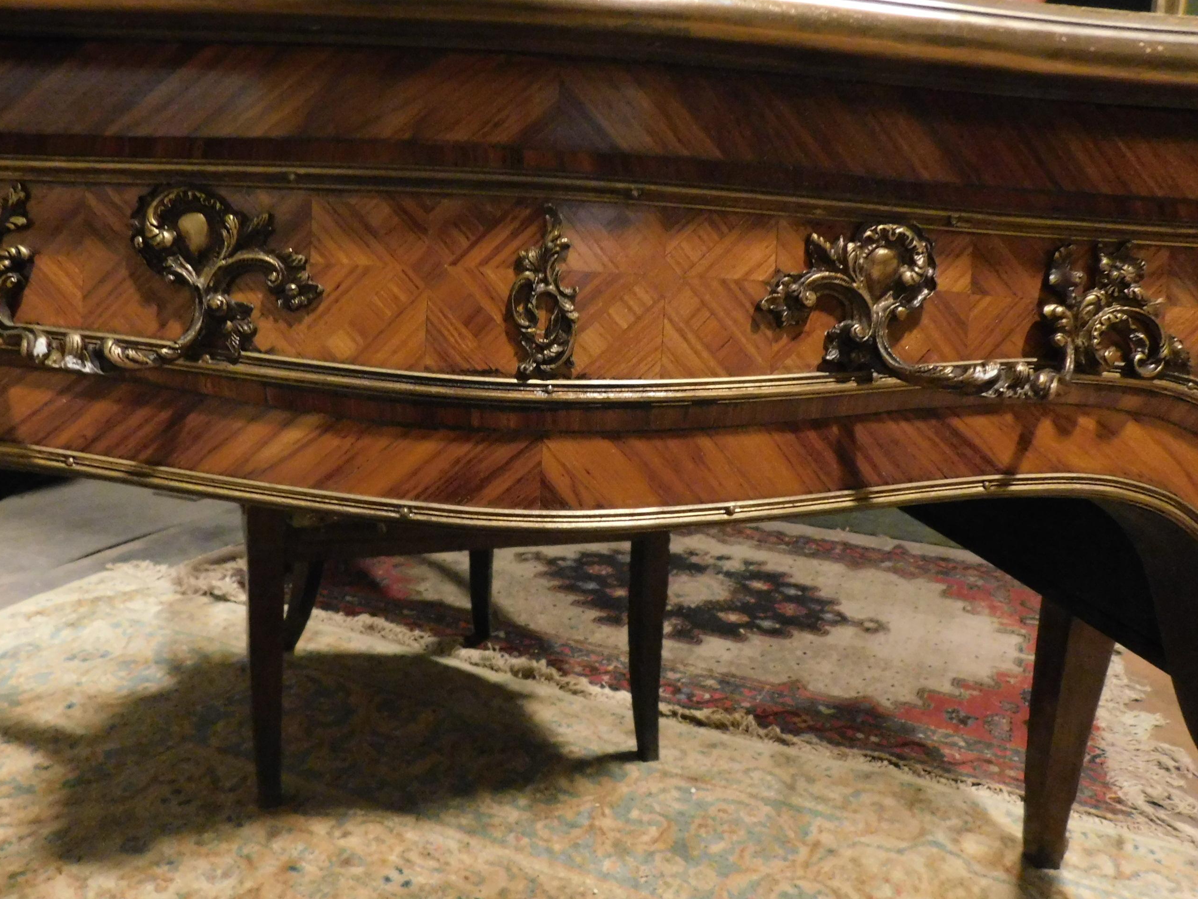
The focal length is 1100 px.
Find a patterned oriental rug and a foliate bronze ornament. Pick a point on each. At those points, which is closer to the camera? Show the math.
Patterned oriental rug: at (787, 646), depth ≈ 175.7 cm
Foliate bronze ornament: at (160, 238), depth ≈ 58.4 cm
Depths: 58.4 < 175.7
Closer: foliate bronze ornament
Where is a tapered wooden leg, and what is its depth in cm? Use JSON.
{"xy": [265, 640], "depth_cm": 125.4}
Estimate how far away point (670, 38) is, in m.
0.54
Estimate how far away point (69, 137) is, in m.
0.58
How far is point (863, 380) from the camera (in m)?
0.61
